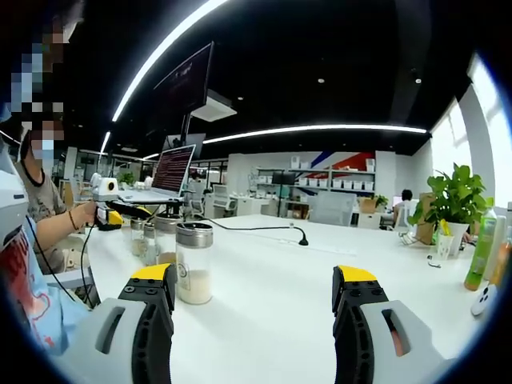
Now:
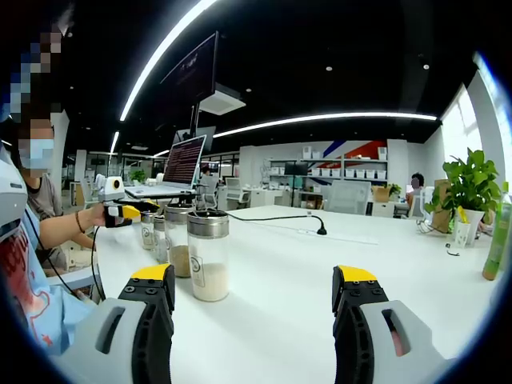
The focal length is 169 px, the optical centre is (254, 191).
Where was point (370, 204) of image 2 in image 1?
[356, 215]
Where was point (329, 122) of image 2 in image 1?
[318, 132]
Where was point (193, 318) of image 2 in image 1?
[181, 319]
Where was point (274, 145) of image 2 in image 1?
[262, 153]
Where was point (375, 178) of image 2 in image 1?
[362, 189]
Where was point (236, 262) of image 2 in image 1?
[220, 269]
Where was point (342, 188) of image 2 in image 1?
[328, 199]
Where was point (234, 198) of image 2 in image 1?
[221, 206]
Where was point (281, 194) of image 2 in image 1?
[267, 202]
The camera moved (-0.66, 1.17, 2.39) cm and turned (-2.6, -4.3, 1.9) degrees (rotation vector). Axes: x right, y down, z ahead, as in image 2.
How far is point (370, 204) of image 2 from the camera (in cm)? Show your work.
Match in image 1: (356, 215)
Lens distortion: too large to triangulate
Depth by eye ≈ 246.5 cm
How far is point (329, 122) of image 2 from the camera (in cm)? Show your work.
Match in image 1: (318, 132)
Lens distortion: too large to triangulate
Depth by eye ≈ 413.6 cm
